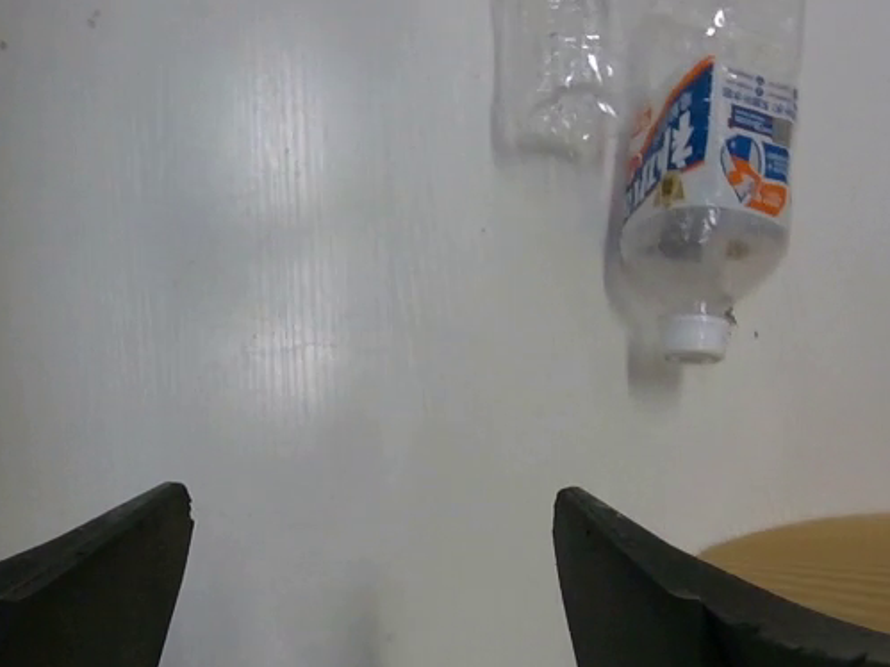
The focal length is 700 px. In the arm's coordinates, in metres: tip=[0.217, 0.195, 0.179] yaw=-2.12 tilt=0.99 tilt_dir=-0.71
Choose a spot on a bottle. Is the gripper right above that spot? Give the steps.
Bottle: pixel (703, 211)
Going straight down, the gripper lands at: (297, 493)
Error right in the picture ≈ 0.166 m
Error up in the picture ≈ 0.120 m
Picture right, in the arm's axes = (cos(yaw), sin(yaw)) = (cos(-2.12), sin(-2.12)) = (-0.522, -0.853)
Picture up, in the arm's axes = (-sin(yaw), cos(yaw)) = (0.853, -0.522)
Move = error right × picture right + error up × picture up = 0.166 × (-0.522, -0.853) + 0.120 × (0.853, -0.522) = (0.016, -0.204) m
Goal = tip + move = (0.217, 0.195) + (0.016, -0.204) = (0.233, -0.009) m
Distance to move = √(0.016² + (-0.204)²) = 0.205 m
Lined up (within 0.02 m)? 0.205 ≥ 0.02, so no
